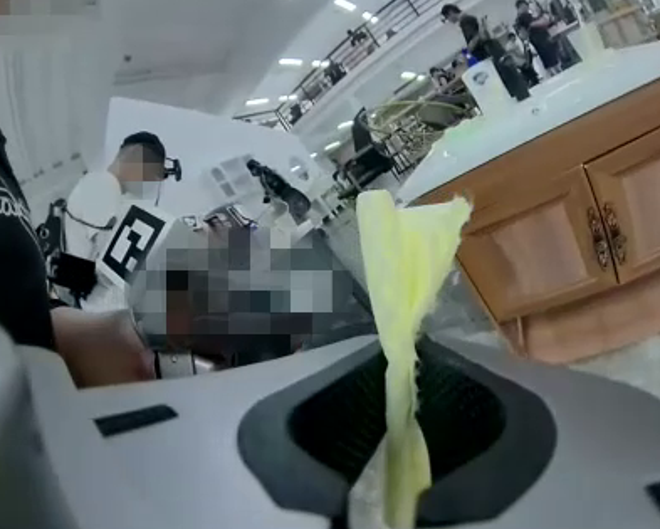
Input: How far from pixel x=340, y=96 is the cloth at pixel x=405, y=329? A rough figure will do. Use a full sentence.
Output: The straight-line distance between the cloth at pixel x=405, y=329 and pixel x=340, y=96 is 22 ft.
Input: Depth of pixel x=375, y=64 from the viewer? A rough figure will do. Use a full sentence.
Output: Pixel x=375, y=64 has a depth from the camera of 15 ft.
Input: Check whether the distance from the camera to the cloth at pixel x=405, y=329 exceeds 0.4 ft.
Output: nope
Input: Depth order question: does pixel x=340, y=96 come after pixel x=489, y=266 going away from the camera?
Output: yep
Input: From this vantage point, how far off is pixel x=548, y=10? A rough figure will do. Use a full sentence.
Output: Pixel x=548, y=10 appears at a camera distance of 6 ft.
